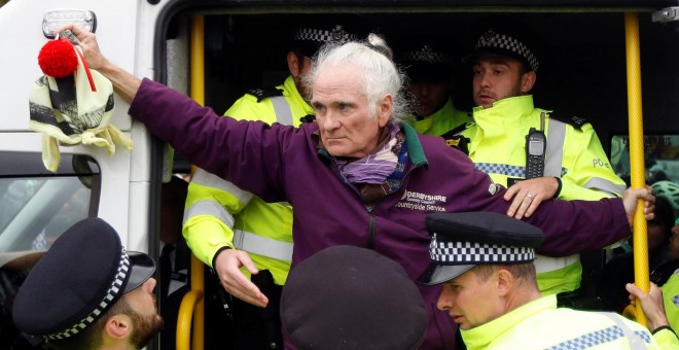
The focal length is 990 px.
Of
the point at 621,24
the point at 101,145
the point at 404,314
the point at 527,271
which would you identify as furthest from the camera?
the point at 621,24

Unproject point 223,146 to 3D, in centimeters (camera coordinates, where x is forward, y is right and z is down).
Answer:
(297, -35, -8)

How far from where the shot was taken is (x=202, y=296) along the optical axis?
315 cm

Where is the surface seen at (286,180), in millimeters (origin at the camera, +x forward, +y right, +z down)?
(2979, -160, 17)

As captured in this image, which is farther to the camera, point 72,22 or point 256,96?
point 256,96

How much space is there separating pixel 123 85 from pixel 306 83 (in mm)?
776

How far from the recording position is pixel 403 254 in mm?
2859

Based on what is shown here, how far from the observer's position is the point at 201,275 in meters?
3.20

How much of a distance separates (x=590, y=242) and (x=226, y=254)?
1154 mm

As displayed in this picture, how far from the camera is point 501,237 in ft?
7.29

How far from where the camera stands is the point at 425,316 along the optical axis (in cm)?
186

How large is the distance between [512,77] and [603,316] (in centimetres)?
169

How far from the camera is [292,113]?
3.44m

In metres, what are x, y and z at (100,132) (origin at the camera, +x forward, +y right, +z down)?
(2.75, -0.67, -0.12)

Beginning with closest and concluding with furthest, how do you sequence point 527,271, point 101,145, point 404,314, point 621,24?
point 404,314 → point 527,271 → point 101,145 → point 621,24

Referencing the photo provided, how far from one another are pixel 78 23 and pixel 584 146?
1739 mm

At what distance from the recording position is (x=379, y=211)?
289 centimetres

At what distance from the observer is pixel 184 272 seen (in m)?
3.70

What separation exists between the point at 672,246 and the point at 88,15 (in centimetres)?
263

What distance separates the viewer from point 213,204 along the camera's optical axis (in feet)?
10.2

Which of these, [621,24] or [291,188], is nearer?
[291,188]

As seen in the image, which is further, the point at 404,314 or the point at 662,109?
the point at 662,109

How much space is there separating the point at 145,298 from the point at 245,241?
2.96 feet
